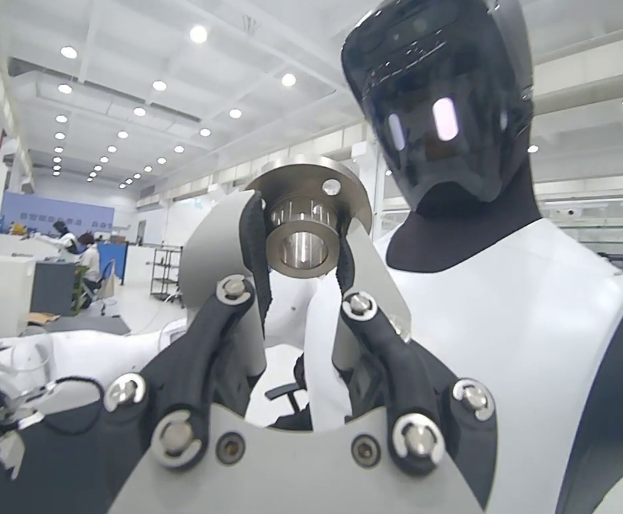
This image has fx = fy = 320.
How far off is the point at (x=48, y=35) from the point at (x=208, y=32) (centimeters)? 301.3 centimeters
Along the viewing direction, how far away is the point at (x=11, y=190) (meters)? 6.222 meters
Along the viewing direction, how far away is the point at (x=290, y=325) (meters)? 0.467 meters
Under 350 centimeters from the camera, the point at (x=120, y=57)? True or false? False
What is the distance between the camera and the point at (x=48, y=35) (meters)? 4.934 meters
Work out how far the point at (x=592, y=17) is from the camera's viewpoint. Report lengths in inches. 146.7 inches
